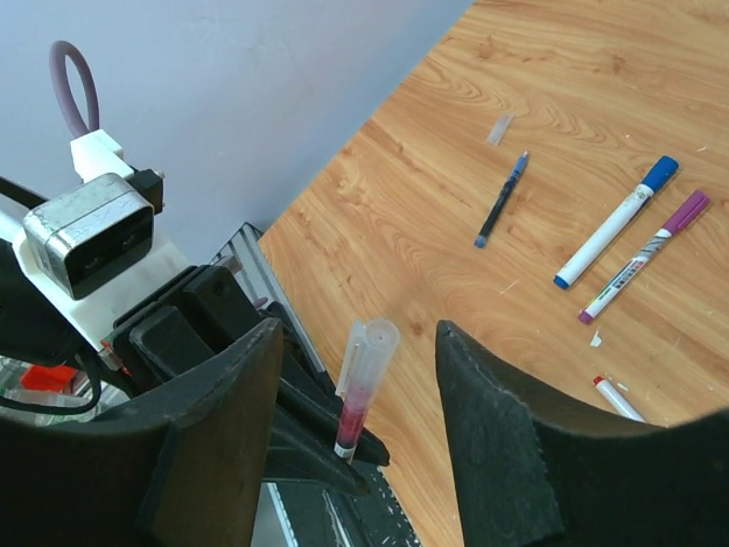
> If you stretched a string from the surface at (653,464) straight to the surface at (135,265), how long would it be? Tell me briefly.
Somewhere around 215 millimeters.
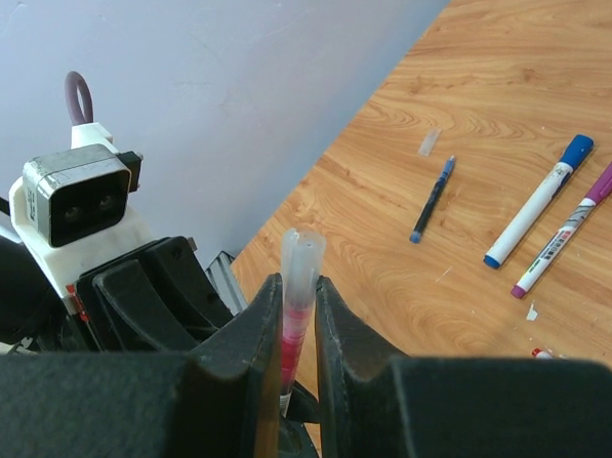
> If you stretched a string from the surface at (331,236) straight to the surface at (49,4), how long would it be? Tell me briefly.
Somewhere around 514 millimeters.
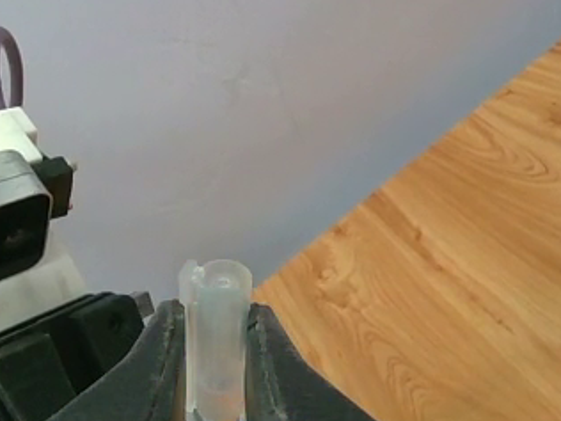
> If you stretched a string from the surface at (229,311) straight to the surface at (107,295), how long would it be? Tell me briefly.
Somewhere around 118 millimeters.
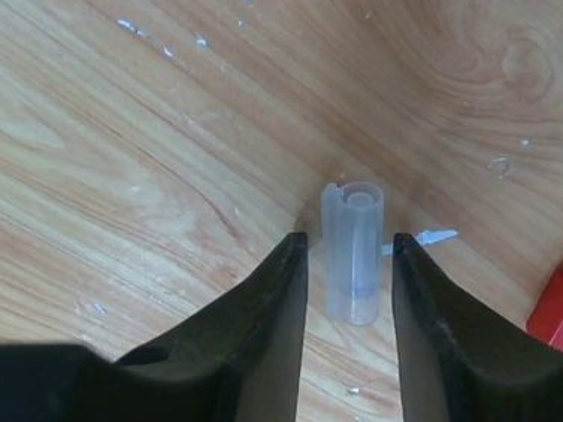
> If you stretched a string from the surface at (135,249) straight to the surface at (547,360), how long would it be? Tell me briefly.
Somewhere around 115 millimeters.
